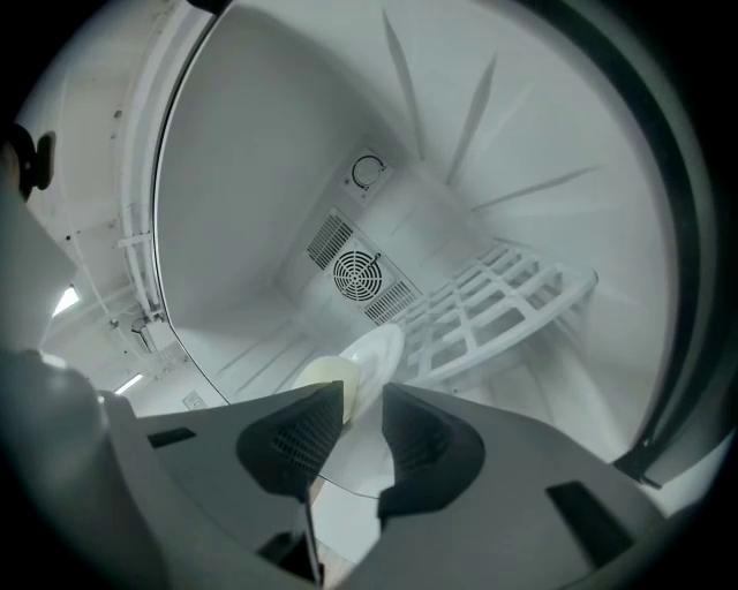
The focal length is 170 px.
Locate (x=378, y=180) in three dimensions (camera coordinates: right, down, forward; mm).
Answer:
(18, -155, 205)

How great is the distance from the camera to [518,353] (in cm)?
20.2

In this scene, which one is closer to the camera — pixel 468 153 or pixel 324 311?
pixel 468 153

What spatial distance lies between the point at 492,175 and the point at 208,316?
37.9 centimetres

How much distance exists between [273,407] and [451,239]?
9.53 inches

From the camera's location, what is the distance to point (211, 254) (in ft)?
0.55

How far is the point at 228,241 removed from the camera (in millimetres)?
178

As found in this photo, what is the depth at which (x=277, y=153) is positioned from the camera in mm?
133

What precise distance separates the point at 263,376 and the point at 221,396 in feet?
0.24

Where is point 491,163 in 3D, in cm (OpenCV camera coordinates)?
(6.6, -7.0, 6.6)

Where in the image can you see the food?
(324, 375)

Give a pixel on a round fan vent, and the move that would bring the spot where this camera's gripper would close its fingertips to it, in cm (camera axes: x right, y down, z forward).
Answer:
[354, 275], offset (-1.0, -8.6, 16.0)

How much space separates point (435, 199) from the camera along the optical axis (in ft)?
0.63

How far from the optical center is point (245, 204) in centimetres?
15.7

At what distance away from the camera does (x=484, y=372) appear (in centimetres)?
22.8

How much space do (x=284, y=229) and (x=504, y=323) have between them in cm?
35.7

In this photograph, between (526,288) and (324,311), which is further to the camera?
(324,311)

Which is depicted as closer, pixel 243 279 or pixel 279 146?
pixel 279 146

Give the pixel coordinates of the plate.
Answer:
(375, 347)

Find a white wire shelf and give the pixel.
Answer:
(496, 301)

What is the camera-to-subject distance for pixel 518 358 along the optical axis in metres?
0.20
